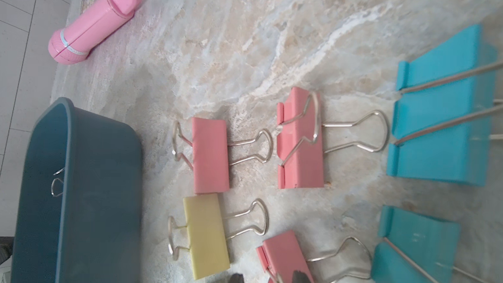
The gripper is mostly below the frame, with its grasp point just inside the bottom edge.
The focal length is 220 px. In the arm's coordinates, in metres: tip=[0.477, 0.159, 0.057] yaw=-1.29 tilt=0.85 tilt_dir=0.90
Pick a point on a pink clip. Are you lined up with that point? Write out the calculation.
Pink clip: at (289, 255)
Where the gripper would land if lowered vertically: (288, 272)
Offset right in the image ~ -0.002 m
Offset up in the image ~ 0.006 m
Image right, in the arm's axes = (cos(yaw), sin(yaw)) = (cos(-1.29), sin(-1.29)) = (0.277, -0.961)
Image up, in the arm's axes = (-sin(yaw), cos(yaw)) = (0.961, 0.277)
Move = offset right * image right + offset up * image up = -0.002 * (0.277, -0.961) + 0.006 * (0.961, 0.277) = (0.005, 0.004) m
New position = tip + move = (0.477, 0.159) + (0.005, 0.004) = (0.482, 0.163) m
Distance to move = sqrt(0.005**2 + 0.004**2) = 0.006 m
Lined up (within 0.02 m)? 0.006 < 0.02, so yes
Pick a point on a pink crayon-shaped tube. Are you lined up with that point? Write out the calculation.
Pink crayon-shaped tube: at (96, 22)
Where the gripper would land if lowered vertically: (288, 272)
Offset right in the image ~ -0.271 m
Offset up in the image ~ 0.250 m
Image right, in the arm's axes = (cos(yaw), sin(yaw)) = (cos(-1.29), sin(-1.29)) = (0.277, -0.961)
Image up, in the arm's axes = (-sin(yaw), cos(yaw)) = (0.961, 0.277)
Move = offset right * image right + offset up * image up = -0.271 * (0.277, -0.961) + 0.250 * (0.961, 0.277) = (0.165, 0.330) m
New position = tip + move = (0.477, 0.159) + (0.165, 0.330) = (0.642, 0.489) m
Distance to move = sqrt(0.165**2 + 0.330**2) = 0.369 m
Lined up (within 0.02 m)? 0.369 >= 0.02, so no
